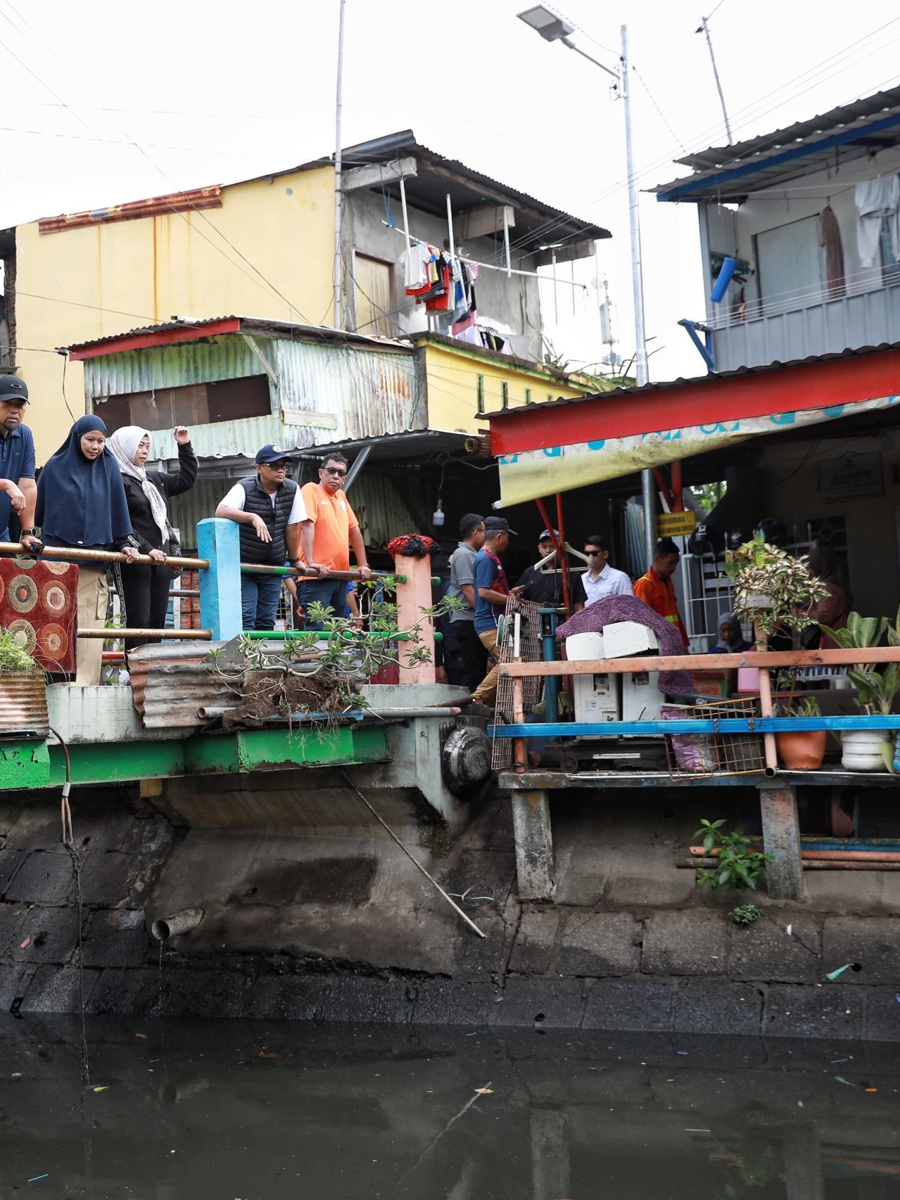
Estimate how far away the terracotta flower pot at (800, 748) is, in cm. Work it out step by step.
Edge pixels: (777, 750), (825, 750)
True size ≈ 28.8 cm
Size in the image = 825 − 777 = 48 px
Focal length ≈ 1440 px
Depth = focal length × true size ÷ size in the image = 1440 × 28.8 ÷ 48 = 864.0 cm
